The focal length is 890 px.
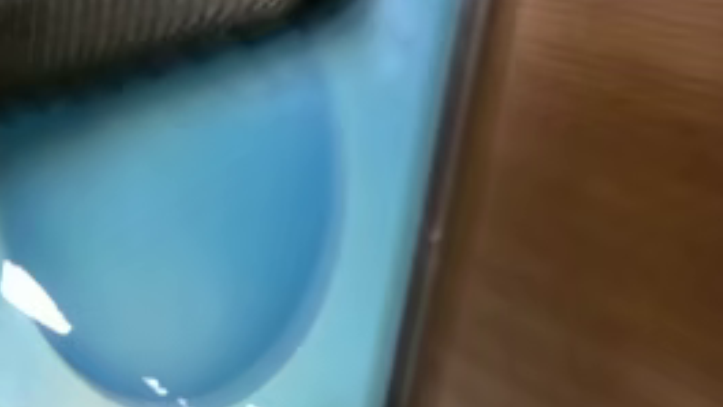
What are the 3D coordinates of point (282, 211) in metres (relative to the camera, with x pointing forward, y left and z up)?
(0.083, 0.008, -0.001)

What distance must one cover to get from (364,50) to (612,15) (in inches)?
7.11

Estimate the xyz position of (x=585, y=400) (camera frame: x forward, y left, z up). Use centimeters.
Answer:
(23.0, -5.6, -5.0)

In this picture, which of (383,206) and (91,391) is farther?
(91,391)

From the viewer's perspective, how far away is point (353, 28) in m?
0.077

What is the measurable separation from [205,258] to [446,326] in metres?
0.176

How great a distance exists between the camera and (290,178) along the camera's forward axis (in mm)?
82

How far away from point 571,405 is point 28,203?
168 mm

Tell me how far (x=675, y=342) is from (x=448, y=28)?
0.168m

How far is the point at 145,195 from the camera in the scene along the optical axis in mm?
92

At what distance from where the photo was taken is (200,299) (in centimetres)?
8.9

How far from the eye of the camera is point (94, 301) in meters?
0.098

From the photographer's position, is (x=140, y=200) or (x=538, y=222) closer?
(x=140, y=200)

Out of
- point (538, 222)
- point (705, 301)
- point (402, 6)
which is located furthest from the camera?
point (538, 222)

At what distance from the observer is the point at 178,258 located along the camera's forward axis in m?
0.091

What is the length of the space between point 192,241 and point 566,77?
17.7 centimetres

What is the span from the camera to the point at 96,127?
9.5cm

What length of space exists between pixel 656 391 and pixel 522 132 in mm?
77

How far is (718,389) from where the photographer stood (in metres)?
0.212

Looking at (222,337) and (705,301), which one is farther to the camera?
(705,301)

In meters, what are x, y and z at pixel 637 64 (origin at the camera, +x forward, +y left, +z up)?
(0.236, -0.068, 0.034)

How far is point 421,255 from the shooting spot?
0.076 metres

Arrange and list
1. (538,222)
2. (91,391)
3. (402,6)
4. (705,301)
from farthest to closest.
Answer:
(538,222), (705,301), (91,391), (402,6)
